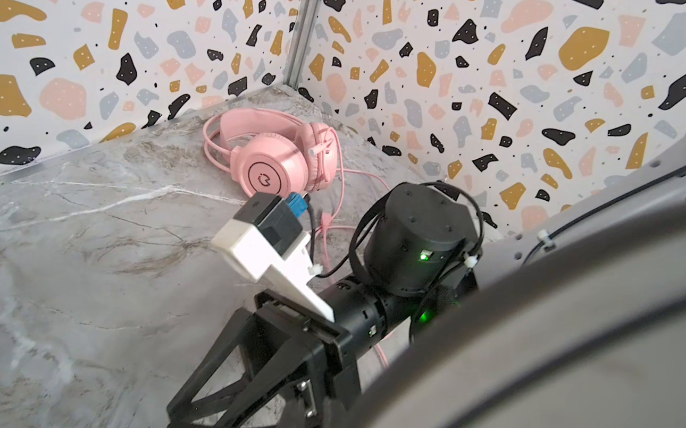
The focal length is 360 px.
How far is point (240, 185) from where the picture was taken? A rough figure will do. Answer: About 0.55 m.
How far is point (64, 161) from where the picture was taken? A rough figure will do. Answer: About 0.46 m.
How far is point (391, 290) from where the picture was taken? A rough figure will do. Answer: About 0.27 m.
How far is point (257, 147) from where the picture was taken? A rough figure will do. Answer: About 0.48 m.
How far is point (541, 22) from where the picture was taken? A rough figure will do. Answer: About 0.62 m.
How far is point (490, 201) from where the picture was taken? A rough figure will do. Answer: About 0.79 m.
